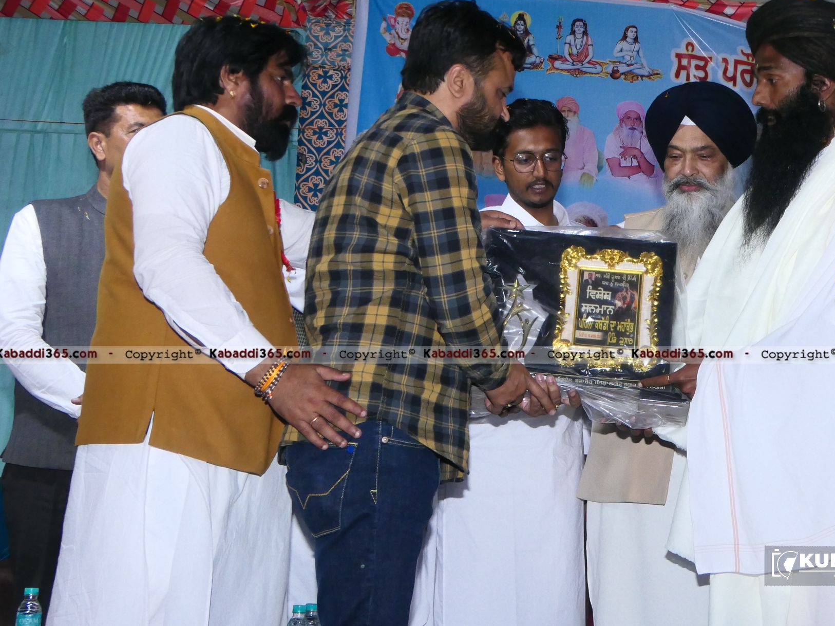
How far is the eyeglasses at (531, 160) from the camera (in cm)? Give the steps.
Endpoints: (510, 160), (564, 160)
Physical size: about 12.9 cm
Apparent size = 564 - 510 = 54 px
Focal length: about 1480 px
Depth = focal length * physical size / apparent size = 1480 * 12.9 / 54 = 353.6 cm
